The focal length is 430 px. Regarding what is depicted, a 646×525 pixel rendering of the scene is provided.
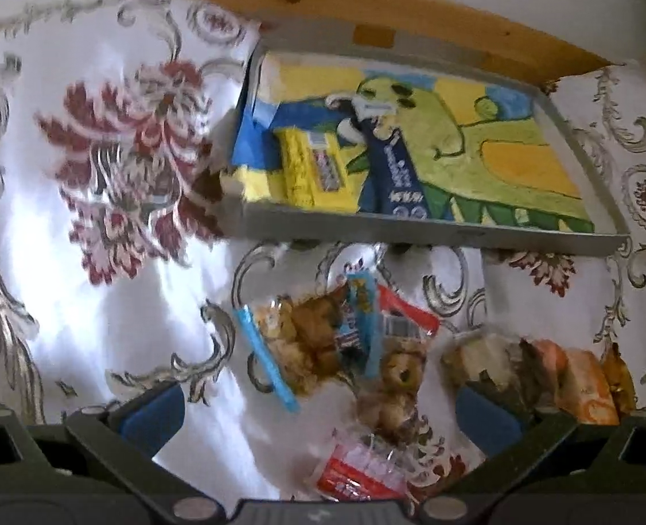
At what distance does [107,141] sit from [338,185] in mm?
177

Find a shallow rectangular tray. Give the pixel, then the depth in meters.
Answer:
(432,228), 0.303 meters

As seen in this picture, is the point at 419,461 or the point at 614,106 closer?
the point at 419,461

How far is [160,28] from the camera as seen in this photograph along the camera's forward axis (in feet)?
1.028

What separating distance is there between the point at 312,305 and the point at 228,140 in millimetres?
151

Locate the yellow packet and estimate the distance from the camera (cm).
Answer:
(312, 168), 33.2 cm

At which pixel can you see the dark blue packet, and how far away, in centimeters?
[398,171], 35.3 centimeters

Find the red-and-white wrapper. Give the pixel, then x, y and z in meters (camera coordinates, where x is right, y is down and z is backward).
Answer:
(358, 475), at (0.019, 0.116, -0.211)

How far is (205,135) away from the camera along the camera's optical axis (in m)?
0.313

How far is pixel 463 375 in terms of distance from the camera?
278 millimetres

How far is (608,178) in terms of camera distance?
40.7cm

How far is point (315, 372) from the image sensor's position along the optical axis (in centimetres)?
26.6

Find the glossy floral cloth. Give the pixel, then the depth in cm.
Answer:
(31, 240), 20.1 cm

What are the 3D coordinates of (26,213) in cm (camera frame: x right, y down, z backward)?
(-17.3, -3.1, -20.3)

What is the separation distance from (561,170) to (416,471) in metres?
0.364

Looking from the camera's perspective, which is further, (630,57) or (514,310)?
(630,57)

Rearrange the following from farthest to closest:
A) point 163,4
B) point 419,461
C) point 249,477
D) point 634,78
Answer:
1. point 634,78
2. point 163,4
3. point 419,461
4. point 249,477

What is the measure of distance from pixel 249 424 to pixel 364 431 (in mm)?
67

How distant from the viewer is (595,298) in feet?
1.127

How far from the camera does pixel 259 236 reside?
30.5 cm

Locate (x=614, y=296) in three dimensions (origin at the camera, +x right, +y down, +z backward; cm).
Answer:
(29.1, 3.0, -35.3)

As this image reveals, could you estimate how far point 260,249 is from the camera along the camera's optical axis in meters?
0.319
